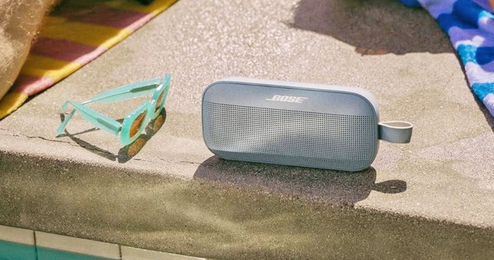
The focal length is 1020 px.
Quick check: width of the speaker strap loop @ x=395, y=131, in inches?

1 inch

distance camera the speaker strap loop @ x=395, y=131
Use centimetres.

110 centimetres

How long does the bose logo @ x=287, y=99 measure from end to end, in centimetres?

4 centimetres

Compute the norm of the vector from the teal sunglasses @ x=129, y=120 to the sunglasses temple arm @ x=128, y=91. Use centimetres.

12 centimetres

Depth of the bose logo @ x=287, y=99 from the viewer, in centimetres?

111 centimetres

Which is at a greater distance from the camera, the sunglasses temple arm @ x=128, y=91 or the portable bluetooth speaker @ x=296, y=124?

The sunglasses temple arm

